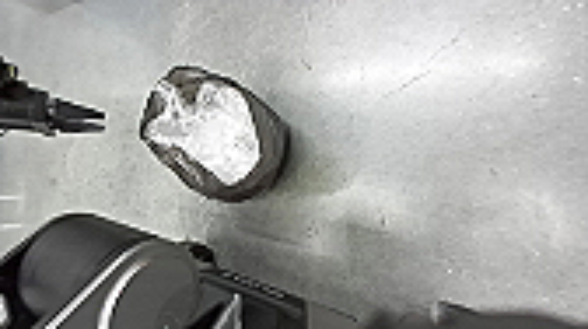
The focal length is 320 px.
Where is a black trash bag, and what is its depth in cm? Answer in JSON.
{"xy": [215, 134], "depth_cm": 67.0}
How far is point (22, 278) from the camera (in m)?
0.34
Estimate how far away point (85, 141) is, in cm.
130.6
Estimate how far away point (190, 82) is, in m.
0.67
